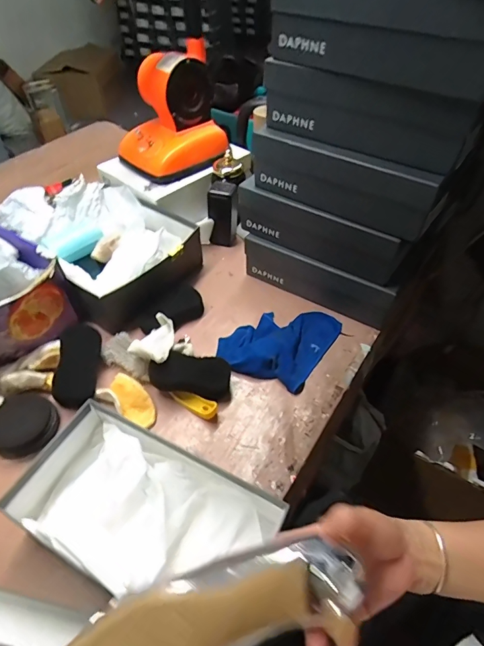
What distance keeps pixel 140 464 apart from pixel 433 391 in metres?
0.82

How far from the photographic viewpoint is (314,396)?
619mm

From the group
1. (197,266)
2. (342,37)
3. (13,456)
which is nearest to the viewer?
(342,37)

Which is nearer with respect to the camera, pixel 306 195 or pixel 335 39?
pixel 335 39

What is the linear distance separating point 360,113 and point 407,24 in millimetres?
115

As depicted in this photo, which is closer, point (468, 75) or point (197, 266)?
point (468, 75)

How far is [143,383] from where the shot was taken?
637mm

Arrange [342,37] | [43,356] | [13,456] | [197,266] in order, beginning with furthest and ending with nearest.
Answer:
[197,266] → [43,356] → [13,456] → [342,37]

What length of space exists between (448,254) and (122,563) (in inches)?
35.99

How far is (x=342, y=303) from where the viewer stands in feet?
2.35

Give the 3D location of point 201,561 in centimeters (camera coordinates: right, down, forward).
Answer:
(-4.8, 27.9, 45.9)

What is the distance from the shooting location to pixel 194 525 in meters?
0.48

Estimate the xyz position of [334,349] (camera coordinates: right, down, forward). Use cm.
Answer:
(16.1, 4.6, 68.5)

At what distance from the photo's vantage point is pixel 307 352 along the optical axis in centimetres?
68.7

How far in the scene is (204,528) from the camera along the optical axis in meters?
0.48

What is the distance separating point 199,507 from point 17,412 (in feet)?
1.04

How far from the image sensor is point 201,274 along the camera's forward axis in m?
0.81

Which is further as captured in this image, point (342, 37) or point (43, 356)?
point (43, 356)

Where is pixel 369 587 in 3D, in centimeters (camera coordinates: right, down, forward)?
(11.0, 22.8, 33.9)

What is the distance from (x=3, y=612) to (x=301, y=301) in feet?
2.05

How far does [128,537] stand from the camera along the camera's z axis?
0.46 meters

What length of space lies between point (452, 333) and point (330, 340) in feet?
1.66

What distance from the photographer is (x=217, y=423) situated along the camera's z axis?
1.972ft
